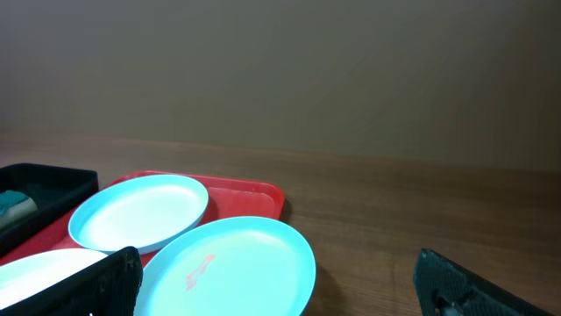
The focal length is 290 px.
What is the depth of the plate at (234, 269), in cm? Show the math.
True size ≈ 18.1 cm
Opposite edges: (146, 266), (315, 266)
Size in pixels = 315 - 146 = 169 px
Distance = focal length · true size / size in pixels = 290 · 18.1 / 169 = 31.1 cm
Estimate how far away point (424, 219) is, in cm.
41.6
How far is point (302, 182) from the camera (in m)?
0.517
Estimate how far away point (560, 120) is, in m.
0.505
